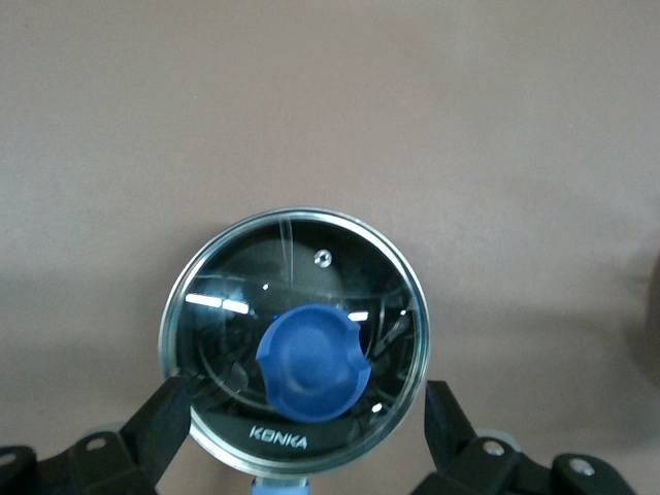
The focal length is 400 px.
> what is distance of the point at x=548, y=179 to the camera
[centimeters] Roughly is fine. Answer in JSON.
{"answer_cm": 39}
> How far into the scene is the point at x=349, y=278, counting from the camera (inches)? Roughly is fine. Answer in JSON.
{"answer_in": 11}
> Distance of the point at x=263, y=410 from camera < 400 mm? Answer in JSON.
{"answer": true}
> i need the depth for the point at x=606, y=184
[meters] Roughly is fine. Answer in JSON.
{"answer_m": 0.40}
